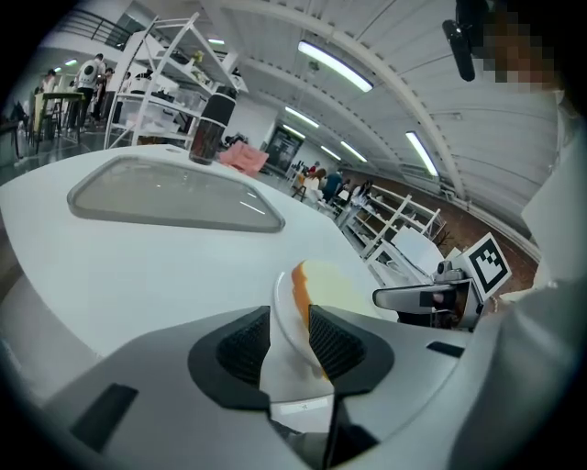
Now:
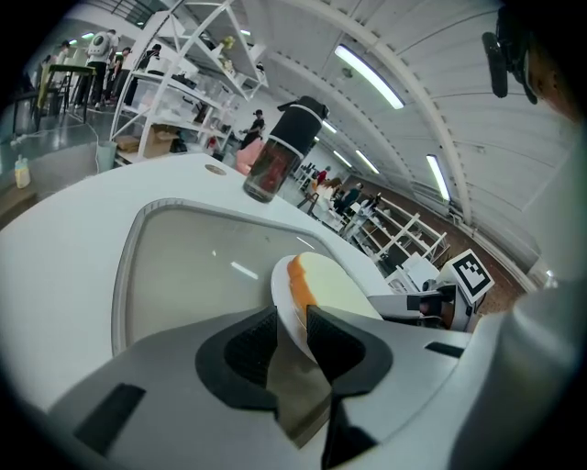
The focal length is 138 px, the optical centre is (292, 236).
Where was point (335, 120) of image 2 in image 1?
[316, 115]
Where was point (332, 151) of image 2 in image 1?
[320, 147]
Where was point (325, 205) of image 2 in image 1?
[313, 196]
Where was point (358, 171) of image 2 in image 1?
[348, 163]
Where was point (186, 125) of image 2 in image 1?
[171, 135]
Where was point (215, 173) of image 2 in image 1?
[174, 153]
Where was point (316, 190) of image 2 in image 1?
[303, 183]
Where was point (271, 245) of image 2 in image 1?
[187, 174]
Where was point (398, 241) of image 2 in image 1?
[393, 225]
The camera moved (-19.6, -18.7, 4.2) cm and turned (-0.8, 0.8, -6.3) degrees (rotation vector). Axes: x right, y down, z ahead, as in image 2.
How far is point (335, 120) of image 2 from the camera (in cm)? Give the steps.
In image 1: (316, 115)
Lens distortion: too large to triangulate
Depth by eye ≈ 371.2 cm
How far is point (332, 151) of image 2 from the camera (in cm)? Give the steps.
In image 1: (320, 147)
Lens distortion: too large to triangulate
Depth by eye ≈ 487.5 cm
